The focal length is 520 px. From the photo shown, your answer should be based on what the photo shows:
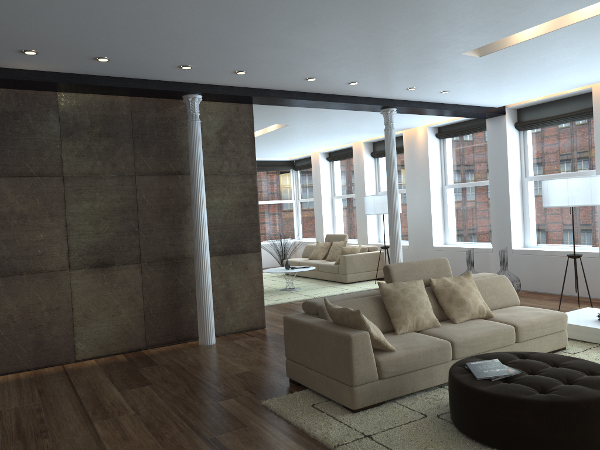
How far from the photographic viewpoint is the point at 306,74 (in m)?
5.73

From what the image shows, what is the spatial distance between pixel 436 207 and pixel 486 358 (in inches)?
265

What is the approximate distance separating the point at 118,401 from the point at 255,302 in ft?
8.55

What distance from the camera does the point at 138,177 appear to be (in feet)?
19.5

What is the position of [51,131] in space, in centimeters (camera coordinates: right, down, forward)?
(-263, -99, 549)

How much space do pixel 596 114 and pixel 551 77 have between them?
4.08 ft

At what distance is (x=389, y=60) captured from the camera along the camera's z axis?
5.37 metres

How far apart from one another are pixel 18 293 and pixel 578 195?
255 inches

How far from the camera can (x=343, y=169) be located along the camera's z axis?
13.2m

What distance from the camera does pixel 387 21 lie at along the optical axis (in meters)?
4.27

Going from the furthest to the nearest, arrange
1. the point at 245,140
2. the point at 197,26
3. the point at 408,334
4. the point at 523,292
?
the point at 523,292 → the point at 245,140 → the point at 408,334 → the point at 197,26

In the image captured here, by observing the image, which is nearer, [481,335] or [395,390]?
[395,390]

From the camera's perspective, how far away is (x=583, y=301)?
7.33 m

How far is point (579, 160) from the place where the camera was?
7901 mm

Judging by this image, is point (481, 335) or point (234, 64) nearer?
point (481, 335)

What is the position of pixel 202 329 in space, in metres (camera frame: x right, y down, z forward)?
(-1.13, 1.21, 6.02)

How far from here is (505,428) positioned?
2.98m

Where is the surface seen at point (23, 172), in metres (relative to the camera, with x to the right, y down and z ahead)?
(-2.85, -0.54, 5.35)

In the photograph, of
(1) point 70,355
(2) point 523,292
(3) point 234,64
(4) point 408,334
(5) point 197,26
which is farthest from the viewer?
(2) point 523,292

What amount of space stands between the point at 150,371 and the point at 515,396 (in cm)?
348

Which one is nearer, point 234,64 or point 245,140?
point 234,64

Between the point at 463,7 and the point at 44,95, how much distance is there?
4220mm

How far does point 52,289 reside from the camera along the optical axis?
548cm
